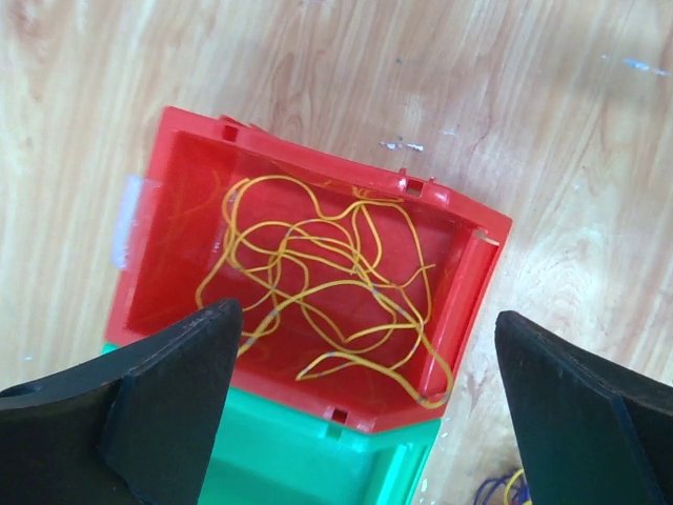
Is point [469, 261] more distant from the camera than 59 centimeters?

nope

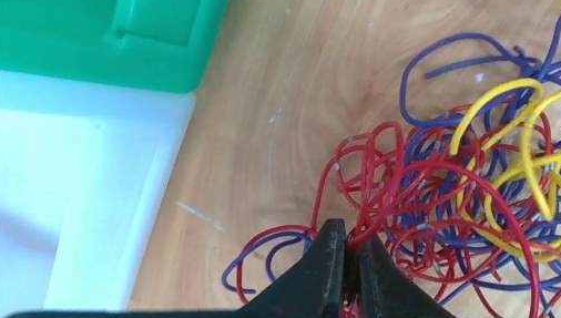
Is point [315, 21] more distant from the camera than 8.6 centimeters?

yep

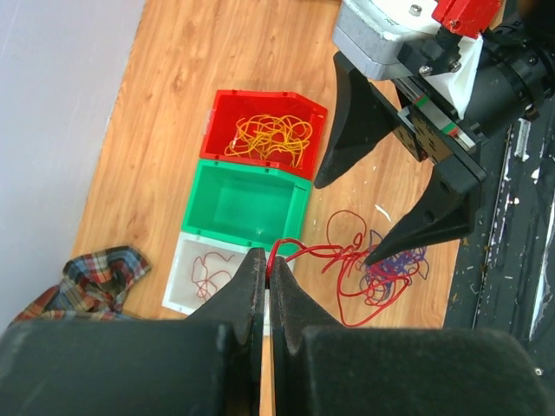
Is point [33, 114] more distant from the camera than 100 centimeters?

nope

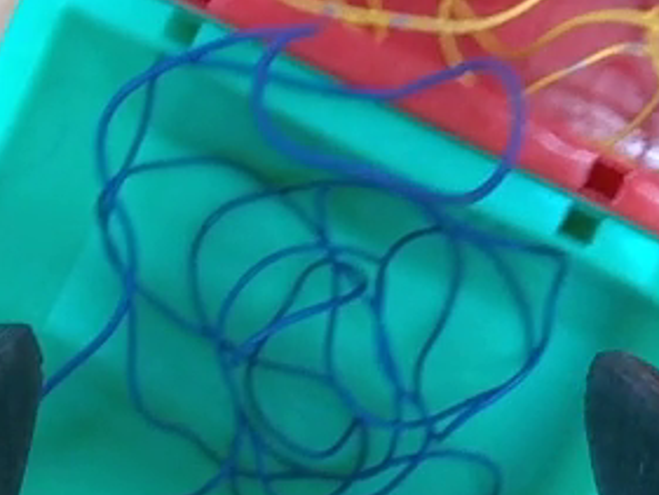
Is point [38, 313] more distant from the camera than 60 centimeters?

nope

